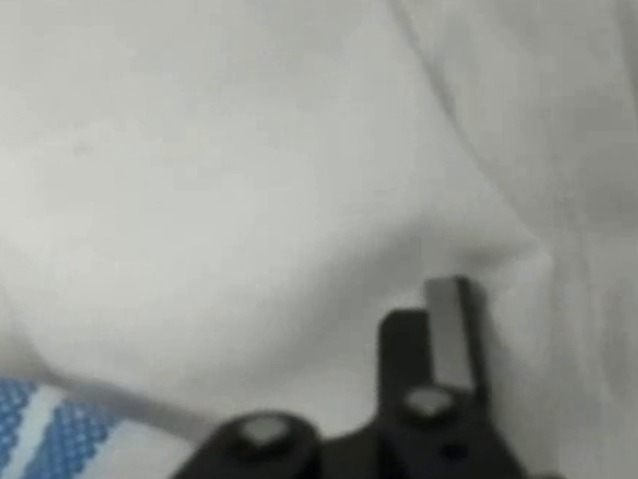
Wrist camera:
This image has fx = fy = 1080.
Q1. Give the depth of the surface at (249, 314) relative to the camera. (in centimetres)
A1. around 17.1 centimetres

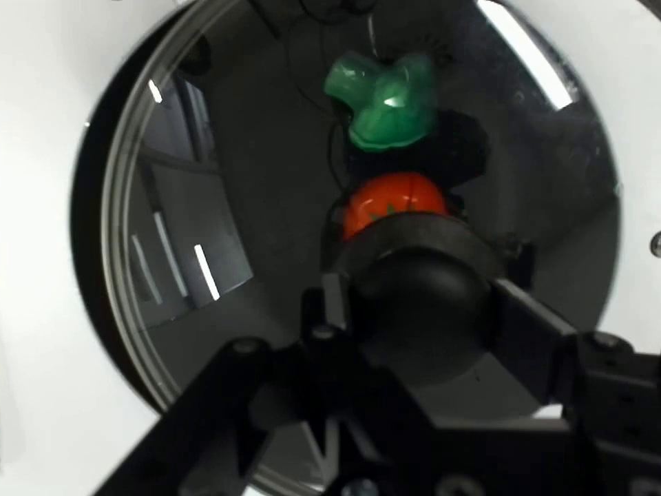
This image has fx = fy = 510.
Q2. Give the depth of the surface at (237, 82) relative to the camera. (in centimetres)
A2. around 29.4 centimetres

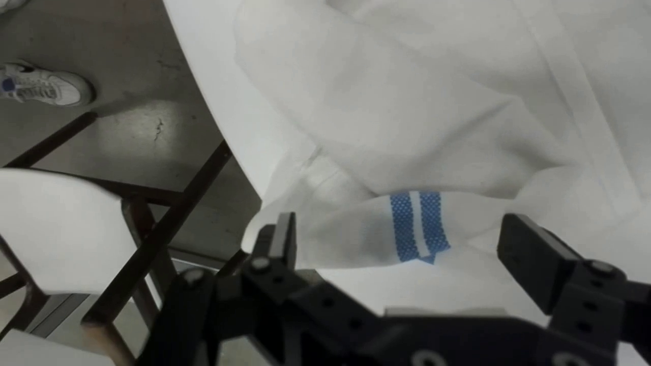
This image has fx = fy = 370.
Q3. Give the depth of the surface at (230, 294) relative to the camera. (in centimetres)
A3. around 10.9 centimetres

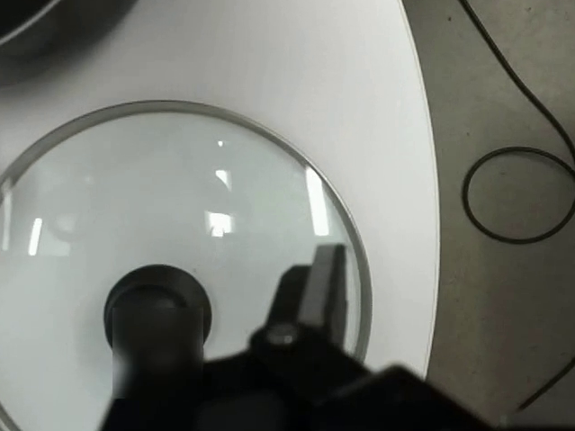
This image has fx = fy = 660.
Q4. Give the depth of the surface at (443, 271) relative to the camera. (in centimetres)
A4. around 118.3 centimetres

